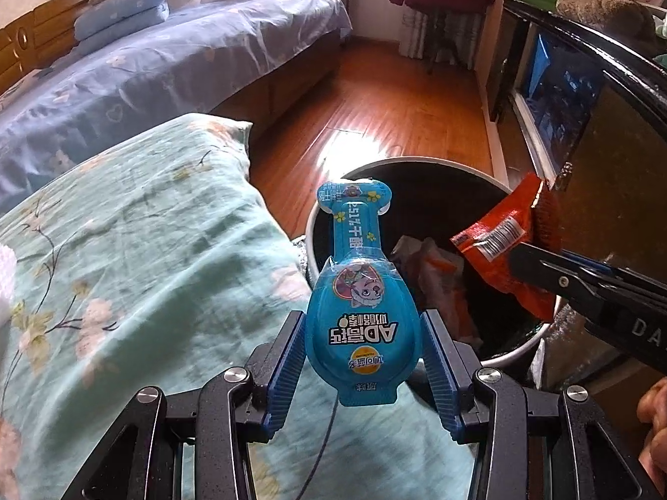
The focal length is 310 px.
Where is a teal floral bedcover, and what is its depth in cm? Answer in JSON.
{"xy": [127, 261], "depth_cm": 16.7}
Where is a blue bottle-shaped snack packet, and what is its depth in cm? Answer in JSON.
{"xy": [361, 306], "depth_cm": 11.3}
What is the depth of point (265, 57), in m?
0.830
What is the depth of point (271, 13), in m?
0.829
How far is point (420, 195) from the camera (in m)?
0.304
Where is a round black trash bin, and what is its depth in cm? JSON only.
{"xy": [426, 198], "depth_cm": 30.7}
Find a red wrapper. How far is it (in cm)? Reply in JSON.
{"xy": [501, 236], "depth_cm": 15.7}
